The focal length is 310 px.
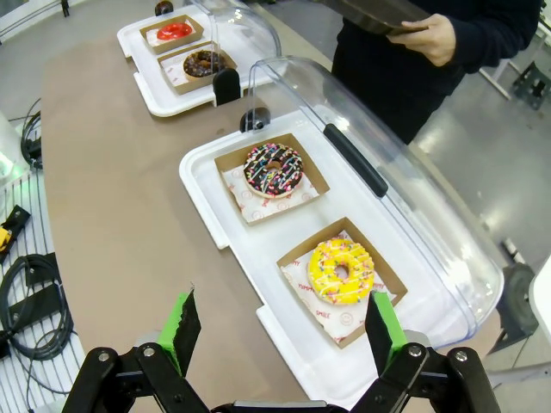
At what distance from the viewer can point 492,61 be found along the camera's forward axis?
0.38 meters

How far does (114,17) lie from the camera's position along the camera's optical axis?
2.20 meters

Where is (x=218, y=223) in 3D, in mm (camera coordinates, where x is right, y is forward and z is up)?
(-82, 441, -14)

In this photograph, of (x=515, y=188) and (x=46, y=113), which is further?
(x=515, y=188)

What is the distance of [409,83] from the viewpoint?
56.1 cm

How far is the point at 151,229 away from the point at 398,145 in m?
0.37

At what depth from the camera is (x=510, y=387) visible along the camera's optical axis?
106.8cm

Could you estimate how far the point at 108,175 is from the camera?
498 millimetres

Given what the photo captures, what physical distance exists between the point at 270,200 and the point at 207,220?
0.10 meters

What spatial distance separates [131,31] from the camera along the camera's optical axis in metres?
0.71

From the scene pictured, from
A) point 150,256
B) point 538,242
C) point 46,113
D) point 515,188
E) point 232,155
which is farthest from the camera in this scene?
point 515,188

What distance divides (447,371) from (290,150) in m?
0.44

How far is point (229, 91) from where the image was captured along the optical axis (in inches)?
22.47

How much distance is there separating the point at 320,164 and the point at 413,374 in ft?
1.55

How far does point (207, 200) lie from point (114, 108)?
0.33 metres

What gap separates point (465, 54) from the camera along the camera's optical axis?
363 mm

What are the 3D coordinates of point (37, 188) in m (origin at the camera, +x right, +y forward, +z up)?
(-0.615, 0.639, 0.063)

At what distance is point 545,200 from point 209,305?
251.1cm

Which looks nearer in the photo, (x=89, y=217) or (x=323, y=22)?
(x=89, y=217)

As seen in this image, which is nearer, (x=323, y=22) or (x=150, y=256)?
(x=150, y=256)

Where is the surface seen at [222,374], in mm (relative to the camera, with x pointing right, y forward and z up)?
(-70, 367, -211)

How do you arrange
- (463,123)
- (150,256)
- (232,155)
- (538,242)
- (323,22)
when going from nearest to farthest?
1. (150,256)
2. (232,155)
3. (538,242)
4. (463,123)
5. (323,22)

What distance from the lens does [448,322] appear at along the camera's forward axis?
1.285ft
